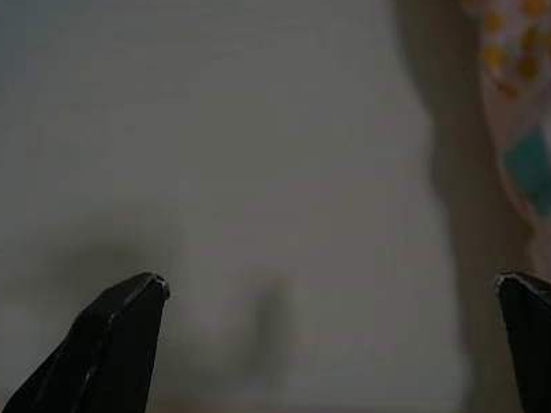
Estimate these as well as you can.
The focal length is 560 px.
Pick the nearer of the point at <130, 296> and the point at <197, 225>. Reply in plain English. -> Between the point at <130, 296> and the point at <197, 225>, the one more in the foreground is the point at <130, 296>.
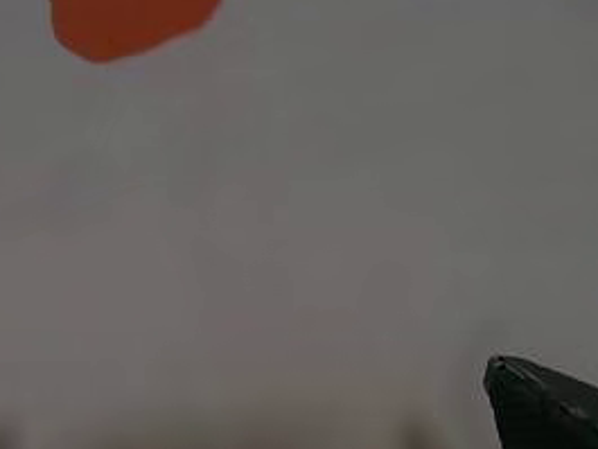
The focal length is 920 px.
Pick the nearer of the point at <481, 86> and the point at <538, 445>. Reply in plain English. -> Between the point at <481, 86> and the point at <538, 445>, the one more in the foreground is the point at <538, 445>.
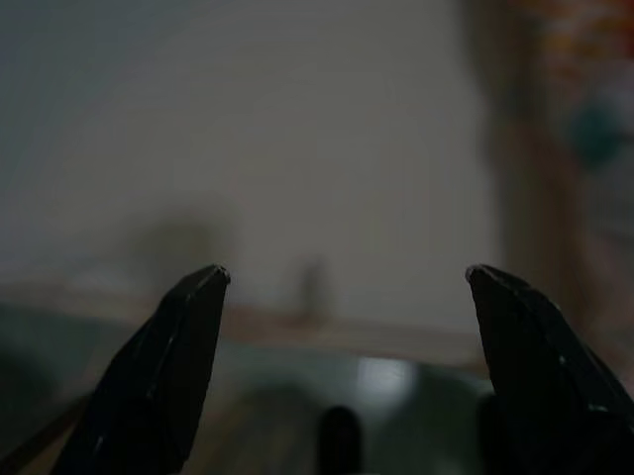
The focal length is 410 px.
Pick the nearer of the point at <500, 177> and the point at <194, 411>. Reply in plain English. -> Between the point at <500, 177> and the point at <194, 411>, the one more in the foreground is the point at <194, 411>.
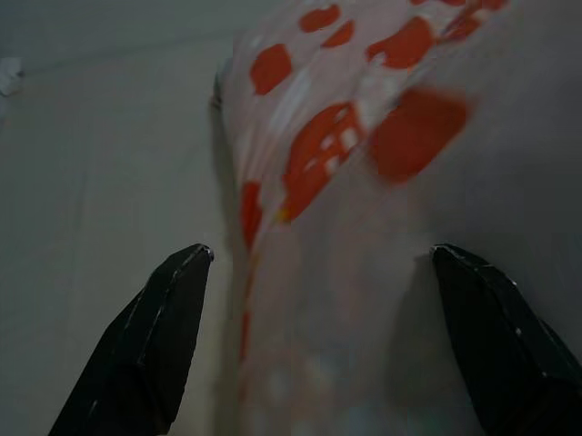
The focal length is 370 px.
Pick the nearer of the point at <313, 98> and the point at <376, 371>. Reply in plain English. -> Between the point at <313, 98> and the point at <376, 371>, the one more in the foreground is the point at <376, 371>.
